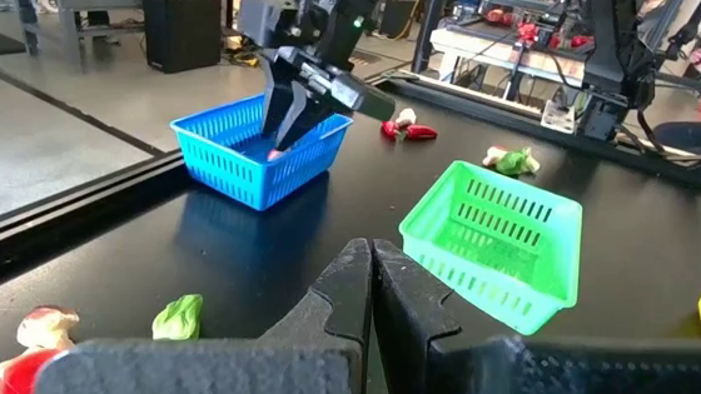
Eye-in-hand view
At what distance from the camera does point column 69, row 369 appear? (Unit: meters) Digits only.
0.033

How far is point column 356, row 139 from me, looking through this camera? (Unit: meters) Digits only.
0.527

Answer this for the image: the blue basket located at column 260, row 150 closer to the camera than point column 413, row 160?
Yes.

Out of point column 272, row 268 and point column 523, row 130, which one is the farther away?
point column 523, row 130

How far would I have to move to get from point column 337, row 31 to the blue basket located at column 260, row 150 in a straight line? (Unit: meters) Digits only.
0.161

